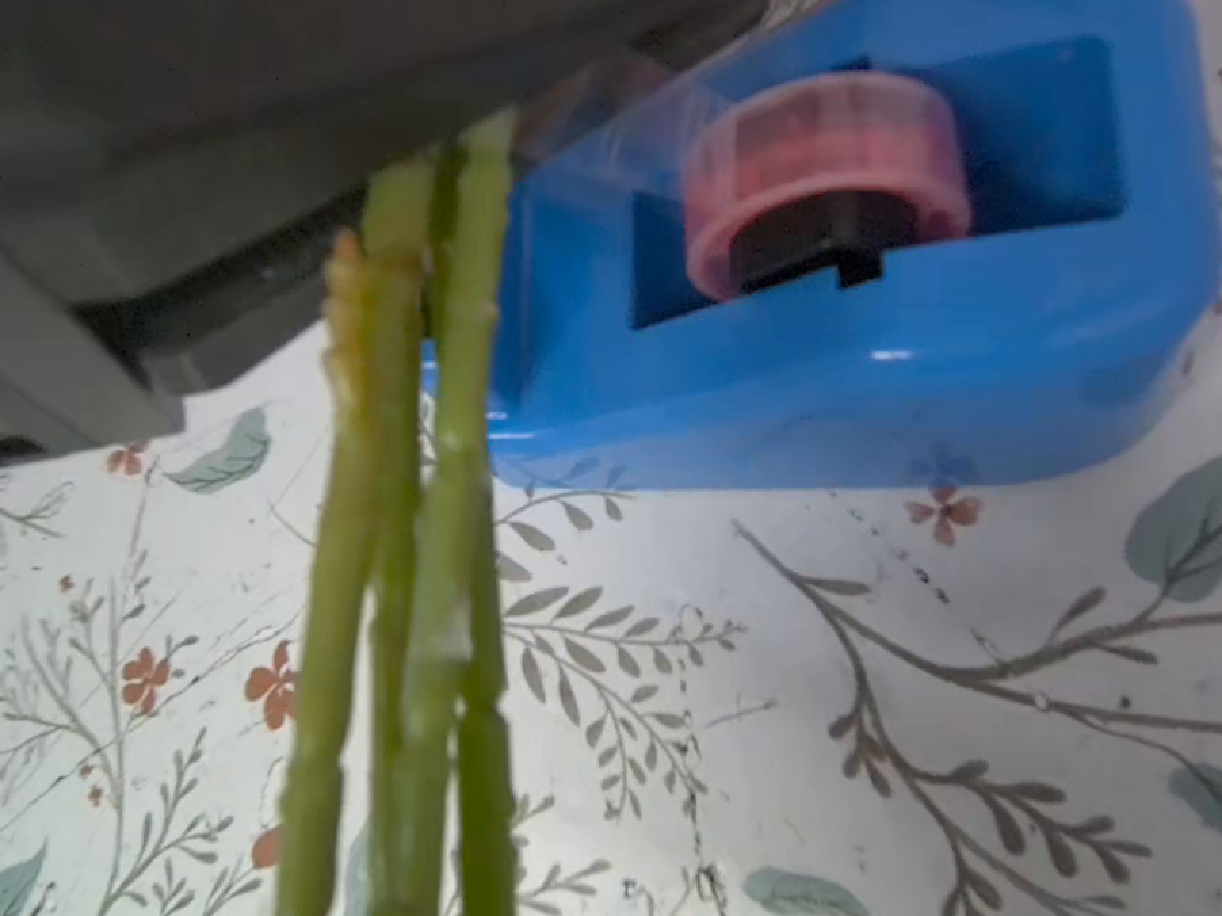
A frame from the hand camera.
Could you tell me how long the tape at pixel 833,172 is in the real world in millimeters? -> 34
